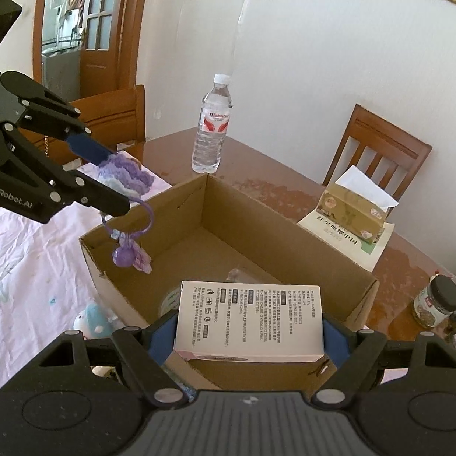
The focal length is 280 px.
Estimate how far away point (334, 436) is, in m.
0.043
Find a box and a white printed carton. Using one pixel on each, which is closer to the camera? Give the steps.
Box: pixel (282, 236), depth ≈ 36.7 cm
White printed carton: pixel (249, 321), depth ≈ 13.1 cm
Compare the depths: 13.1 < 36.7
Closer to the camera: white printed carton
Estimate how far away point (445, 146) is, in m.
0.872
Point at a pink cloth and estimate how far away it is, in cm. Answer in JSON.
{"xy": [20, 265], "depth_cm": 31.6}
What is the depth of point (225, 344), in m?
0.124
